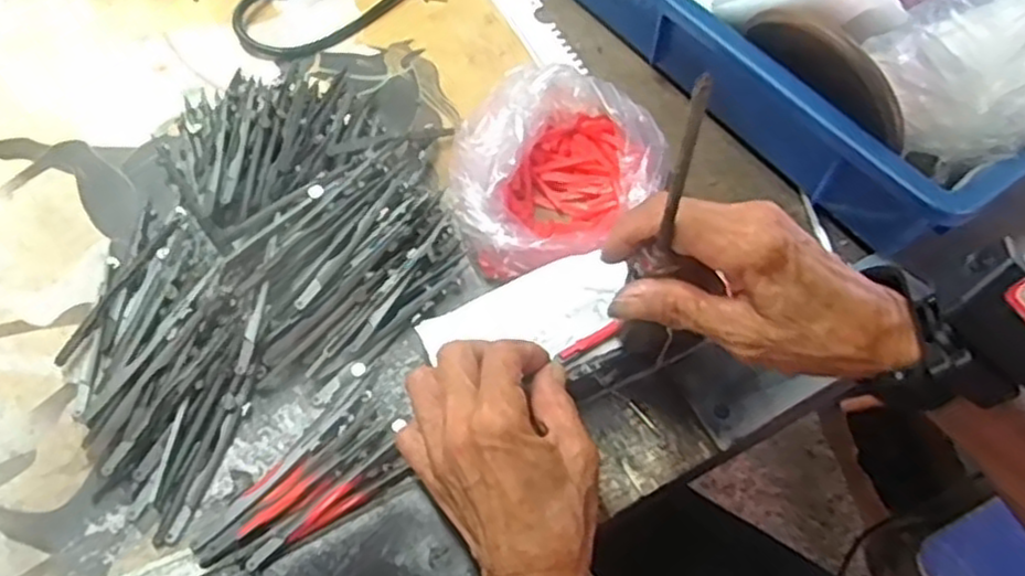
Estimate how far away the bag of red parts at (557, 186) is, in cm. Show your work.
Edge pixels: (477, 267), (643, 109)
Actual span ~ 14.1 cm
Span in pixels = sqrt((643 - 477)**2 + (267 - 109)**2) = 229 px
Focal length ~ 780 px
Depth = focal length * actual span / span in pixels = 780 * 14.1 / 229 = 48.0 cm
